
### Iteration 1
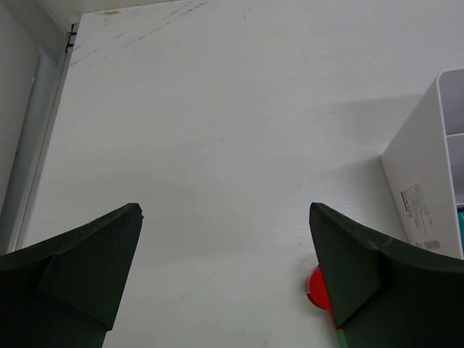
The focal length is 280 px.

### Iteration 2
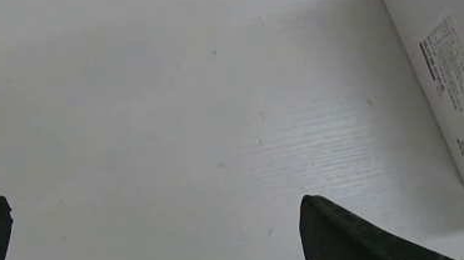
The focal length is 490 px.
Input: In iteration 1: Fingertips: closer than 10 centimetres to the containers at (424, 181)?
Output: no
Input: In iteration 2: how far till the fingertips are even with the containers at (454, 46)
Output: approx. 10 centimetres
